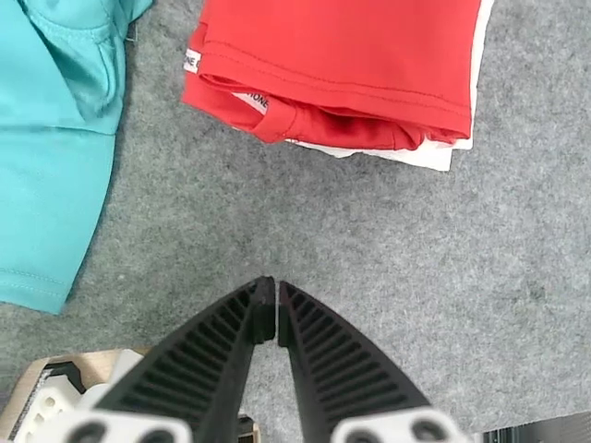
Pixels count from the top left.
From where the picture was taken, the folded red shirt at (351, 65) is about 20.7cm away.
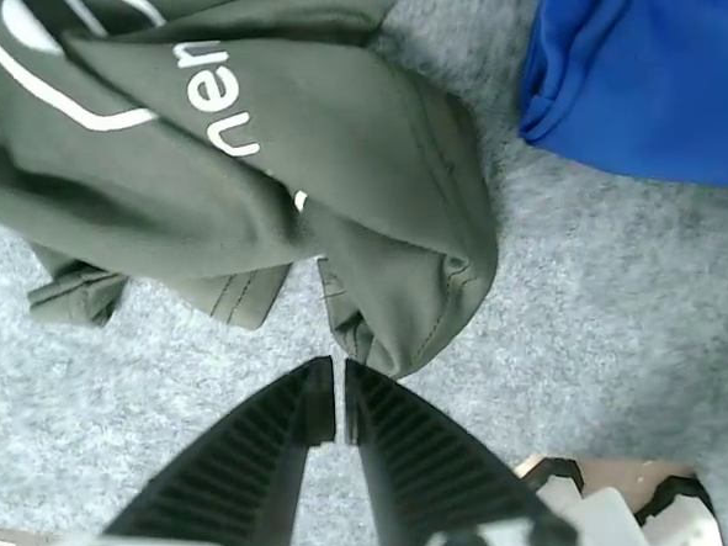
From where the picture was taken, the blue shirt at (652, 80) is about 16.9cm away.
